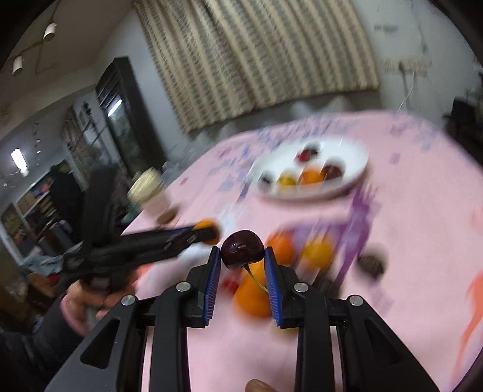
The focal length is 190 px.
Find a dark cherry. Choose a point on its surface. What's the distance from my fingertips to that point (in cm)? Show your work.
Where the fingertips would meet: at (244, 256), depth ~ 12.9 cm
Dark cherry: at (242, 249), depth ~ 12.4 cm
Forward = object depth - fingertip depth = 12.4 - 12.9 = -0.5 cm
Right of the fingertips ~ -0.1 cm
Down from the fingertips ~ -0.7 cm
Distance = sqrt(forward**2 + right**2 + down**2) = sqrt((-0.5)**2 + (-0.1)**2 + (-0.7)**2) = 0.9 cm
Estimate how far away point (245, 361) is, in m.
0.133
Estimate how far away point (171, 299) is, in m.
0.066
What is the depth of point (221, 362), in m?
0.138
